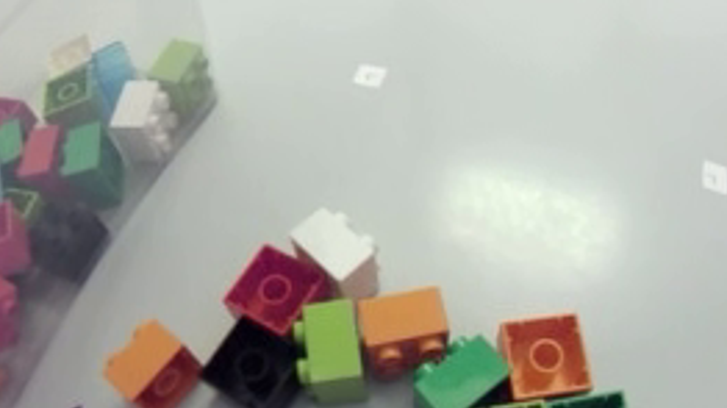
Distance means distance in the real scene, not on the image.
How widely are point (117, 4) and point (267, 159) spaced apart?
0.11 meters

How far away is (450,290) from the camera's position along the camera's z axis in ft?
0.89

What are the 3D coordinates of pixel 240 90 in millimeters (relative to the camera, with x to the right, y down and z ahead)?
(-70, -66, 353)

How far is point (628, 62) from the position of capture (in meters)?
0.34

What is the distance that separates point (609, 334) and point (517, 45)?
17.9cm

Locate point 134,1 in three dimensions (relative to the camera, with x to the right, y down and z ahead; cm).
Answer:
(-9.7, -9.1, 25.3)

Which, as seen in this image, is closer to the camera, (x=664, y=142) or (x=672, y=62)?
(x=664, y=142)

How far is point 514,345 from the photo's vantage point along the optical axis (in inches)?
9.43

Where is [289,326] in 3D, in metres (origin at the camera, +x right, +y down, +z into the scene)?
(-0.028, 0.048, 0.241)

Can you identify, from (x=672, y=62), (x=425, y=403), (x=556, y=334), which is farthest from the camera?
(x=672, y=62)

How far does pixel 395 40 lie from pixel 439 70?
37mm

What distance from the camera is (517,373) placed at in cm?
23.0

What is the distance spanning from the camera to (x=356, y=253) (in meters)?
0.25

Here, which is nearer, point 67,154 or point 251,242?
point 67,154

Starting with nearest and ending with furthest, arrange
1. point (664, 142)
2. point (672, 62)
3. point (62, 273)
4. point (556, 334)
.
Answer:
point (556, 334) < point (62, 273) < point (664, 142) < point (672, 62)

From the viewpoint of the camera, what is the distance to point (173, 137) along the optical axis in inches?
12.58

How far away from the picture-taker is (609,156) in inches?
11.97

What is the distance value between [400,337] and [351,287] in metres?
0.03

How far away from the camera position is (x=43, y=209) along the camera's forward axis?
0.24 metres

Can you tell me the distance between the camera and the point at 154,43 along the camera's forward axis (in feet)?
0.91

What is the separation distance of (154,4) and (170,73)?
42 millimetres

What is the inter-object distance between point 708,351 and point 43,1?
0.995 feet

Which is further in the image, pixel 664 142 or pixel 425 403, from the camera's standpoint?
pixel 664 142
